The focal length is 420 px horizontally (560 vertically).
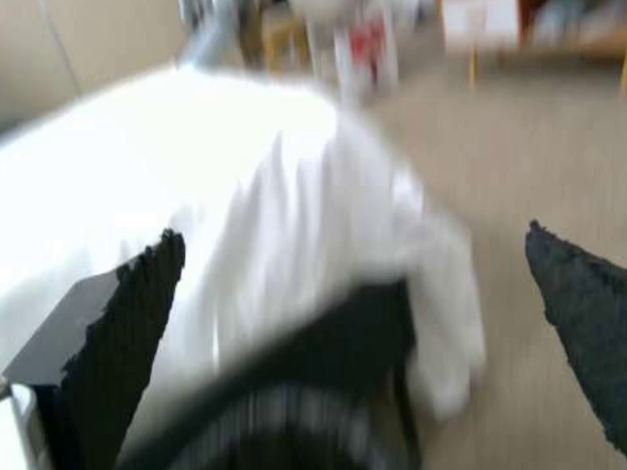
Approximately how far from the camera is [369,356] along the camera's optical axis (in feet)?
2.051

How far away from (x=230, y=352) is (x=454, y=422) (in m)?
0.509

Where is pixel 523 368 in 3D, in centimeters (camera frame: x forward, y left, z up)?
(81.6, -41.7, -19.7)

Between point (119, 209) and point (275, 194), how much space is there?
0.163 m

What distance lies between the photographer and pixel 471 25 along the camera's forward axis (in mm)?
1973

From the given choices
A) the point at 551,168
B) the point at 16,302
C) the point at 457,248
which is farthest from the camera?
the point at 551,168

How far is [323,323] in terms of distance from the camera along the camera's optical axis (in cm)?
57.4

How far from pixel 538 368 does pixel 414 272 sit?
388mm

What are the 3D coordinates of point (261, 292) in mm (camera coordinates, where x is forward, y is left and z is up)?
(476, 57, -48)

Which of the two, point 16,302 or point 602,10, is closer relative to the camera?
point 16,302

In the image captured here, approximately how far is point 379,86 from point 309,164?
7.433ft

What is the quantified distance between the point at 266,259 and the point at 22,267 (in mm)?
238

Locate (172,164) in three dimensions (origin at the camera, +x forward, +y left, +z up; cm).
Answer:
(45.9, 15.0, 5.8)

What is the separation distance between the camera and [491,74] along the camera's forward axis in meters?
2.147

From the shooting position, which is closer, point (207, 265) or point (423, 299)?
point (207, 265)

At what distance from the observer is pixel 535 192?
124.2 cm

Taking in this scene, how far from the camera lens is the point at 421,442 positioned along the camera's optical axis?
779 mm

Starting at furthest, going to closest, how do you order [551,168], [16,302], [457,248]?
1. [551,168]
2. [457,248]
3. [16,302]

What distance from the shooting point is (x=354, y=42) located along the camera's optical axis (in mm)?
2498

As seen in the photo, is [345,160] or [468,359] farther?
[468,359]

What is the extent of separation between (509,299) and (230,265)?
74.8 centimetres

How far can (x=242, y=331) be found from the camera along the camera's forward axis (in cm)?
46.9

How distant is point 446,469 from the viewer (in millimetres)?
723
